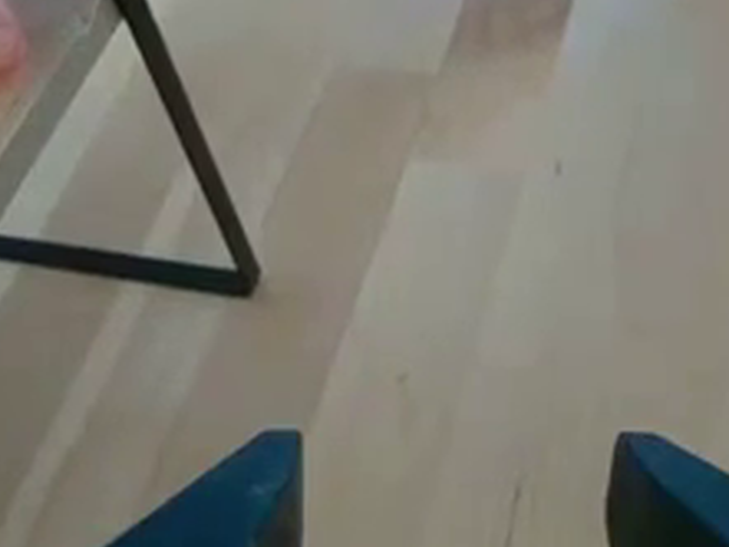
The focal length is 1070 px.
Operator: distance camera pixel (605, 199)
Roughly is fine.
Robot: The camera is 41cm from pixel (605, 199).
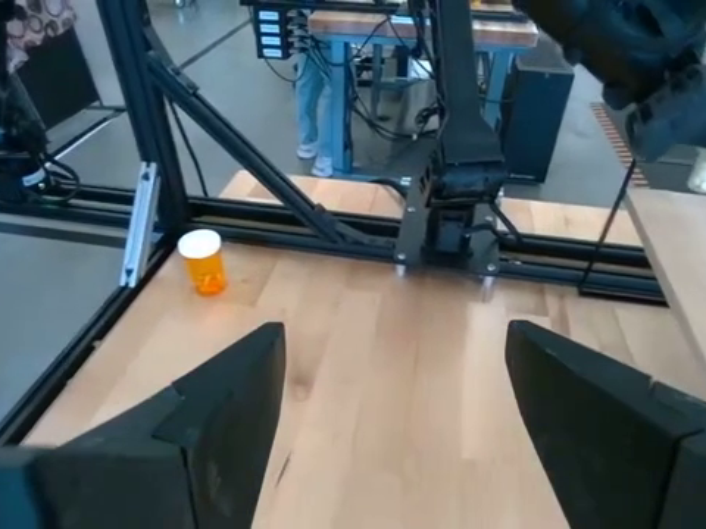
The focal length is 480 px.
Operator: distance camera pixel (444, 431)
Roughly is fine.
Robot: The camera is 42cm from pixel (444, 431).
